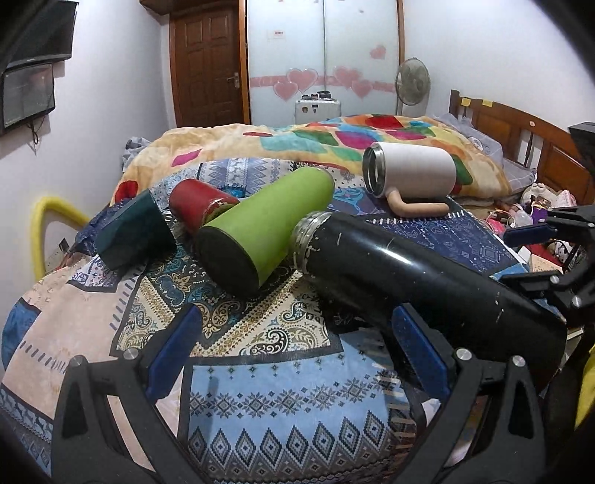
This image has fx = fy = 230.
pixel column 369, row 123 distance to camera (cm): 95.7
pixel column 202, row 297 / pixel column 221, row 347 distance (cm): 5.5
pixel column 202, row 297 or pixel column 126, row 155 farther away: pixel column 126, row 155
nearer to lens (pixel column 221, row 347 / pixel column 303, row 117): pixel column 221, row 347
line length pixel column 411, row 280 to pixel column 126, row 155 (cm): 189.5
